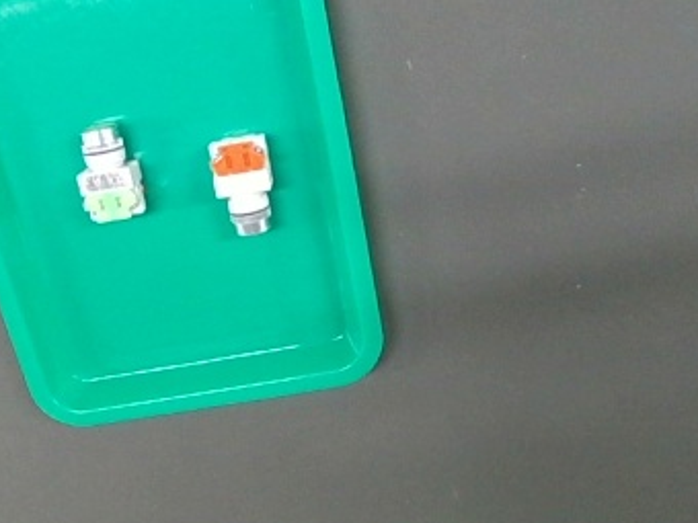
- What's the camera's distance to the green tray at 308,128? A rough figure will do. Don't use digits.
- fifty-four centimetres
- Is point 561,238 more distant from the camera than 70 centimetres? Reply YES or NO.
- NO
- How far back from the lens is point 259,400? A rough figure will do. Don't use digits.
- sixty-one centimetres
- Point 434,138 closer than 100 centimetres to the lens? Reply YES or NO.
- YES
- Could you tell me how far apart point 259,400 and point 37,474 really are? A rough figure will do. Don't use digits.
- twenty centimetres
